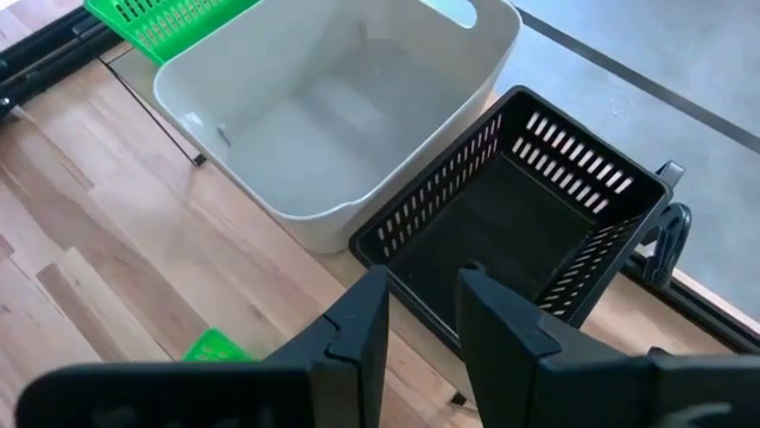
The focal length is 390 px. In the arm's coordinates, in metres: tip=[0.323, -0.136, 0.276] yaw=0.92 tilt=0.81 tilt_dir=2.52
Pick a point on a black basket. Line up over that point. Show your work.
Black basket: pixel (521, 208)
Where the gripper would land: (410, 346)
Error right in the picture: about 0.078 m
Error up in the picture: about 0.088 m
Picture right, in the arm's axes = (cos(yaw), sin(yaw)) = (cos(0.92), sin(0.92)) = (0.606, 0.796)
Picture up, in the arm's axes = (-sin(yaw), cos(yaw)) = (-0.796, 0.606)
Move = error right * picture right + error up * picture up = 0.078 * (0.606, 0.796) + 0.088 * (-0.796, 0.606) = (-0.023, 0.115) m
Goal = tip + move = (0.323, -0.136) + (-0.023, 0.115) = (0.300, -0.021) m
Distance to move = sqrt((-0.023)^2 + 0.115^2) = 0.117 m
Lined up before the move (within 0.02 m)? 0.117 >= 0.02, so no
